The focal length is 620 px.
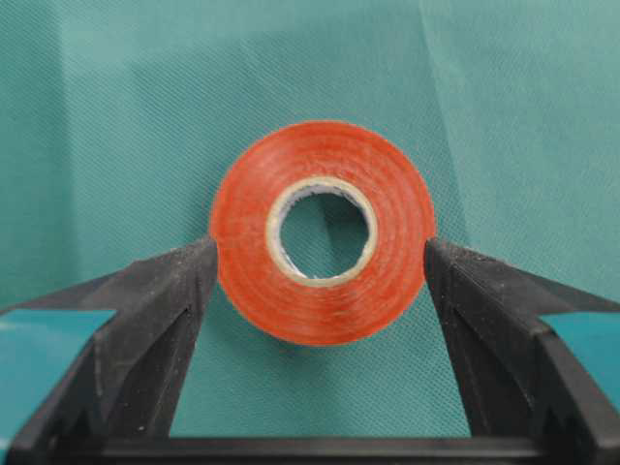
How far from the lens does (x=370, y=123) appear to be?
8.67 inches

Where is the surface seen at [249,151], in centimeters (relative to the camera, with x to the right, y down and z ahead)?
(-1.6, -2.5, 20.0)

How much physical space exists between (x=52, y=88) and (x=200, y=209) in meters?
0.07

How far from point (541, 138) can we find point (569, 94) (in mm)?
19

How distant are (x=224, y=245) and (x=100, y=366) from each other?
105 millimetres

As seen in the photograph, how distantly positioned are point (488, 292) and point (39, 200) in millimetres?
171

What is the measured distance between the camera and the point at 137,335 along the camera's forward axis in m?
0.11

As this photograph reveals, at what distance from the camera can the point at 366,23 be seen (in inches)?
8.90

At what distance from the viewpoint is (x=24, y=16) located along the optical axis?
0.768 ft

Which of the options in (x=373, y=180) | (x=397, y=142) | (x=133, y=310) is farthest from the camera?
(x=397, y=142)

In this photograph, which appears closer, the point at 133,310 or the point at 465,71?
the point at 133,310

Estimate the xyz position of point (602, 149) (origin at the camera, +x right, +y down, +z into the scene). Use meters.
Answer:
(0.105, -0.027, 0.213)

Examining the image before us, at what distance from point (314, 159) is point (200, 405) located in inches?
3.65

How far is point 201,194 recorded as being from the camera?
0.22 metres

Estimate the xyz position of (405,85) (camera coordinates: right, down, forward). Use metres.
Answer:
(0.038, -0.051, 0.221)

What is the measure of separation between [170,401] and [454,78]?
0.497ft

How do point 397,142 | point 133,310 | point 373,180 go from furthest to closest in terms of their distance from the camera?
1. point 397,142
2. point 373,180
3. point 133,310

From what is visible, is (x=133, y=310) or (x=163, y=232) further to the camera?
(x=163, y=232)

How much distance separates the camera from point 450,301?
14.3cm

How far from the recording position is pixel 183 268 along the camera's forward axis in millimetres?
135

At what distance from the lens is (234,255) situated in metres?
0.20

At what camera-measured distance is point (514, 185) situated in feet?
0.70
